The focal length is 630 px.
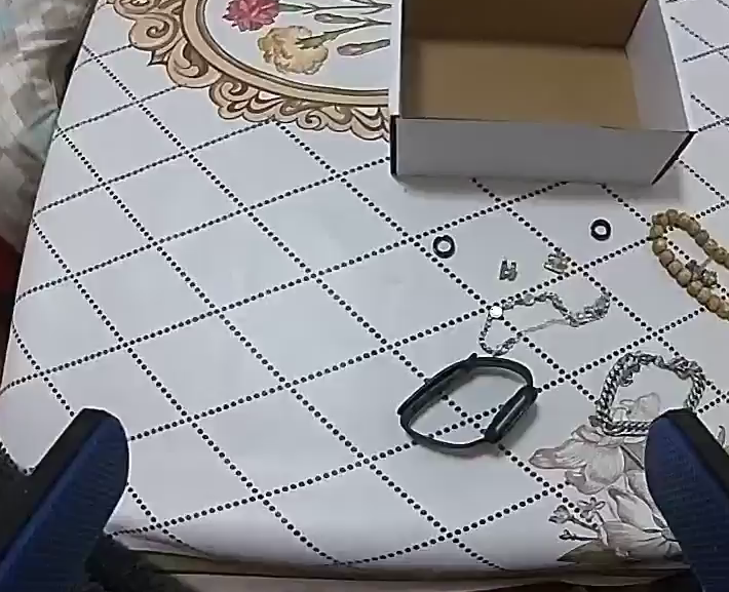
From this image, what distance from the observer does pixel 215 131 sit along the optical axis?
1.339ft

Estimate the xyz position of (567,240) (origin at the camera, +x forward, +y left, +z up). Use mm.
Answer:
(376, -126, 33)

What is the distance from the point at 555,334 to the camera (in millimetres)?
361

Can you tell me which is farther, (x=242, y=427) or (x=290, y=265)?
(x=290, y=265)

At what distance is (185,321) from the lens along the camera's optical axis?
1.222 feet

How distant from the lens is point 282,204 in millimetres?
391

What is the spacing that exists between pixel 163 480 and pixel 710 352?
1.109 feet

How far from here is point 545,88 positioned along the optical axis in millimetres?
404

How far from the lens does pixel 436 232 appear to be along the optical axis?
382 mm

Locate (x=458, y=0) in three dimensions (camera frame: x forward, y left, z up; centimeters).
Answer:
(38.3, -6.2, 19.6)

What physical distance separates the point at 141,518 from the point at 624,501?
0.277m

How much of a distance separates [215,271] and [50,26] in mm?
289

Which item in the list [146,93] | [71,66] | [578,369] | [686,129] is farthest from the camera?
[71,66]

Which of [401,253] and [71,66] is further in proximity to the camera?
[71,66]

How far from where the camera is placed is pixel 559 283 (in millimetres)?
369

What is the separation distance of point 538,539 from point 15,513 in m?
0.306

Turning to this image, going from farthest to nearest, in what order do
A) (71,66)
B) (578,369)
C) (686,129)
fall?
1. (71,66)
2. (578,369)
3. (686,129)

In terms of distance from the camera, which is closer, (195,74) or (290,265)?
(290,265)

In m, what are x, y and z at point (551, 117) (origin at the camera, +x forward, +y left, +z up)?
(0.398, -0.126, 0.118)

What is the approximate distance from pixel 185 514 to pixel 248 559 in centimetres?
4.4

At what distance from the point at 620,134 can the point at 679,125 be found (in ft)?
0.145

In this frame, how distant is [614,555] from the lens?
326mm

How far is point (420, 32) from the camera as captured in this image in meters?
0.415
